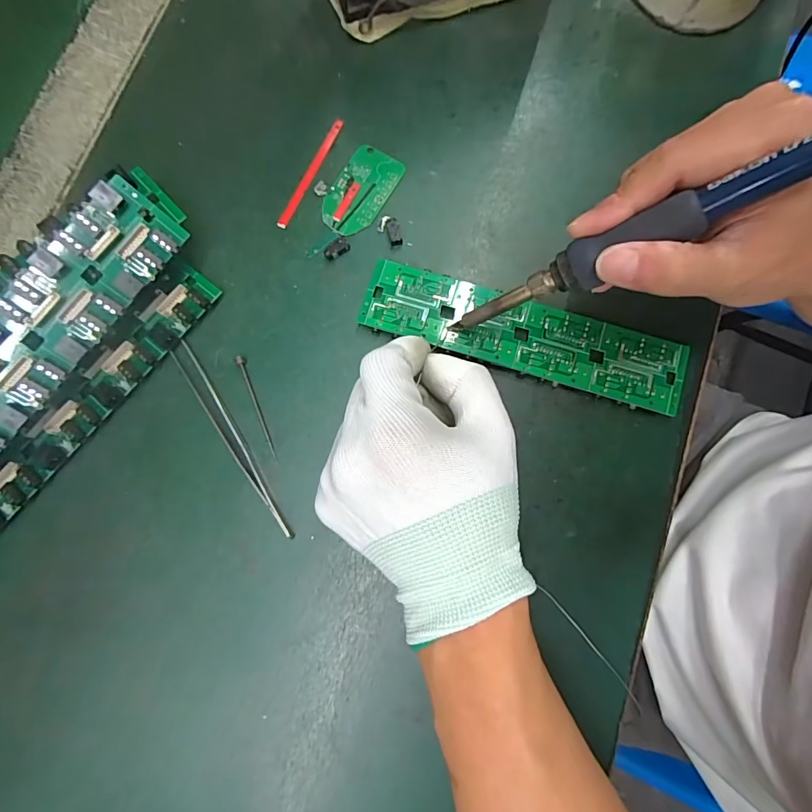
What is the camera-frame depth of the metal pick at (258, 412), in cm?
25.2
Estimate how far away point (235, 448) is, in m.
0.244
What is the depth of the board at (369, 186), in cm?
27.5
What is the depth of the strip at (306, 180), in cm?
27.7
